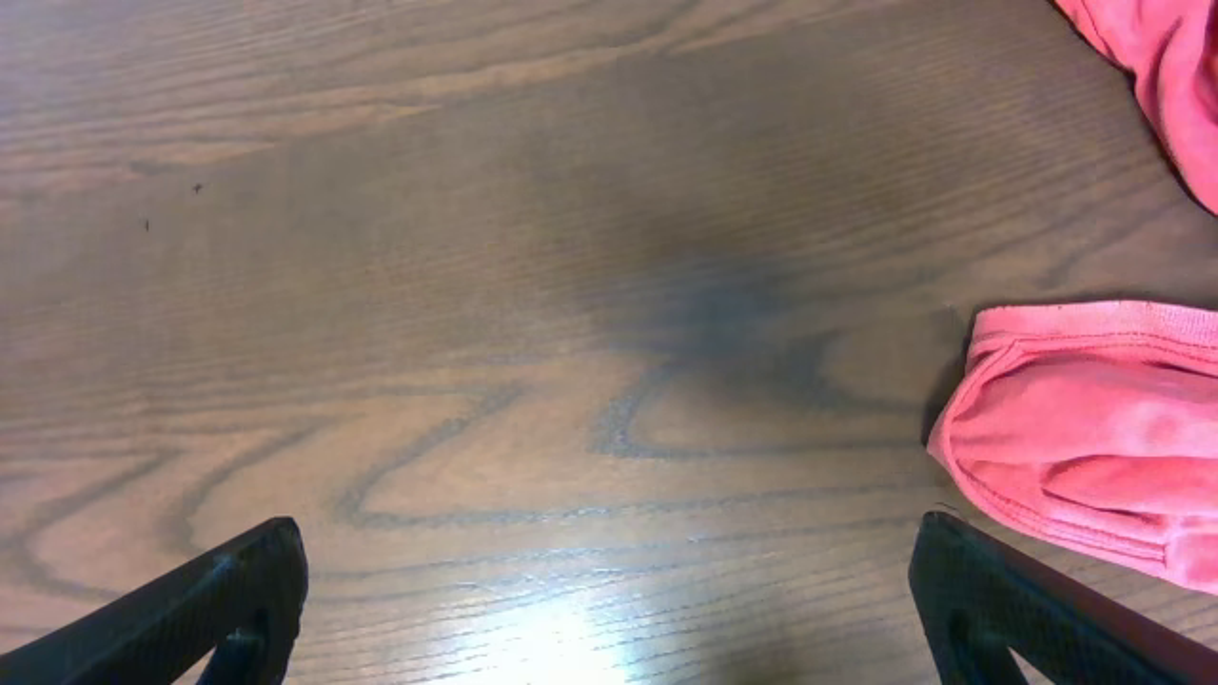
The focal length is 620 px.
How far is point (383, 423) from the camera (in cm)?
32.2
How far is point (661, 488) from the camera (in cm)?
29.5
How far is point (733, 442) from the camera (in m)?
0.296
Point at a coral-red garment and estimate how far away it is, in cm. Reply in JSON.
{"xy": [1076, 429], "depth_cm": 25.1}
